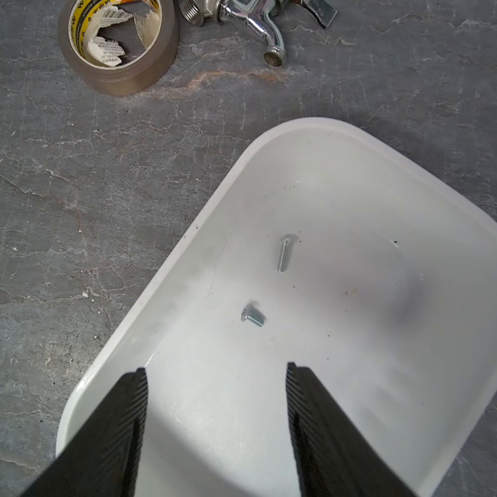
### Check whether the tape roll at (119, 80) sits less than 4.8 inches away from the jaw tips. Write 1 for yes and 0 for no.
0

